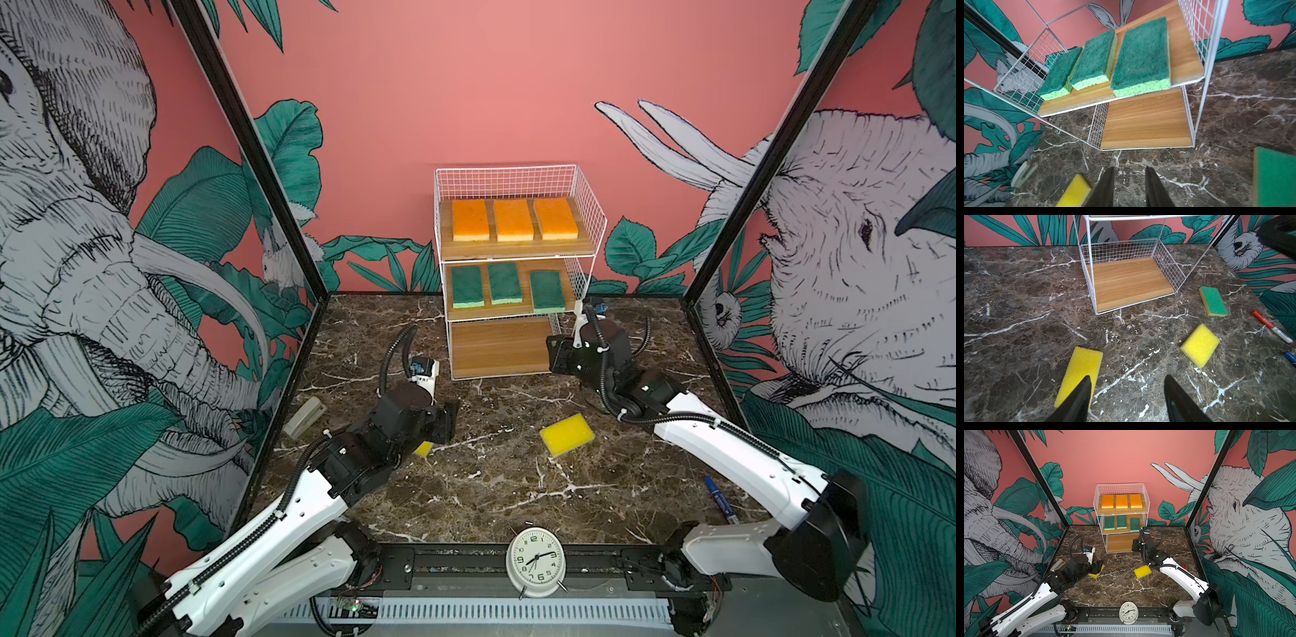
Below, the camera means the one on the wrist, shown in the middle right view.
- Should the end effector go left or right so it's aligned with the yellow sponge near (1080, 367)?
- left
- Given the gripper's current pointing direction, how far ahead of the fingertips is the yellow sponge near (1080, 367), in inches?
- 5.0in
